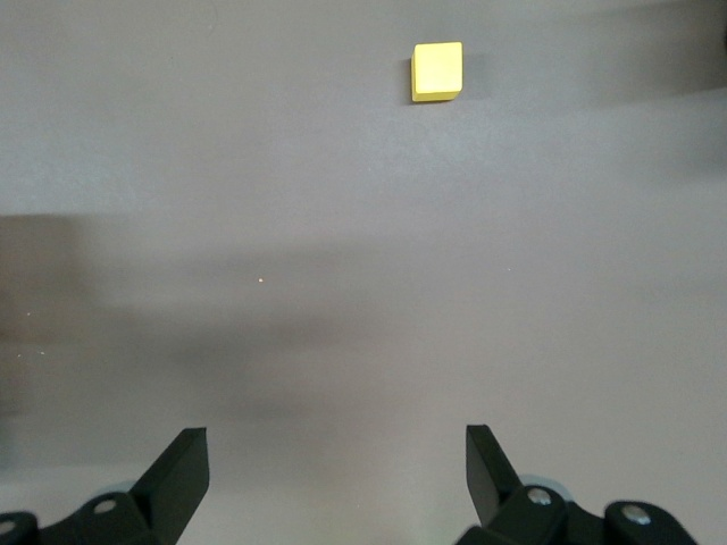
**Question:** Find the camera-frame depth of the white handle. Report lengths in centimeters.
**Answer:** no white handle in view

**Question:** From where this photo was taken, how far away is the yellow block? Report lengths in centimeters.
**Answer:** 46

